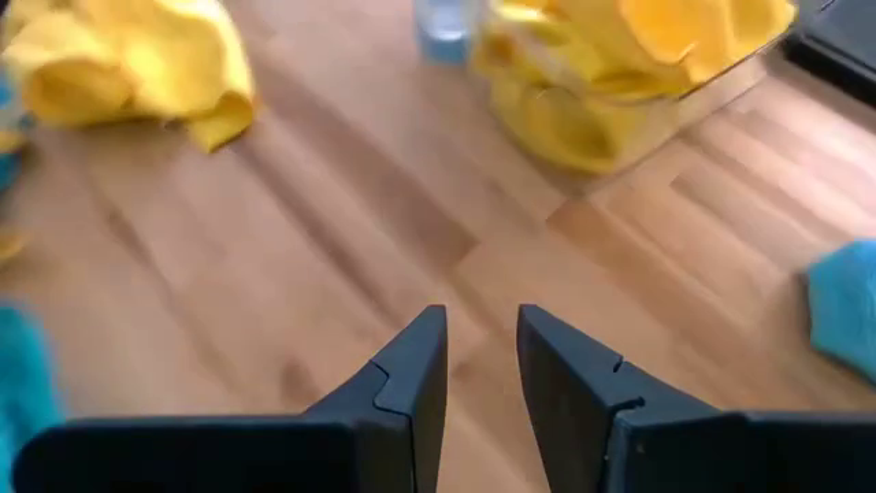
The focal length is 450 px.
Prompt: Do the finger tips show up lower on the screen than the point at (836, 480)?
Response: no

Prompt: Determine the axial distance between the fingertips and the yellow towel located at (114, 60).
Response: 27 centimeters

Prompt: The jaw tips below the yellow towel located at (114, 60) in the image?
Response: yes

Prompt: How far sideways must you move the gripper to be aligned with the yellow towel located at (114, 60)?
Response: 26 centimeters to the left

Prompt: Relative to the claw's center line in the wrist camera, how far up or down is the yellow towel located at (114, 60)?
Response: 7 centimeters up

